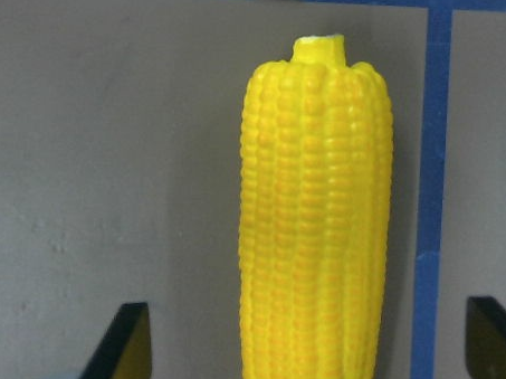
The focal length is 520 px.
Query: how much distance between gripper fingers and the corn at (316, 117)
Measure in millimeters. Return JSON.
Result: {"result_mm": 60}
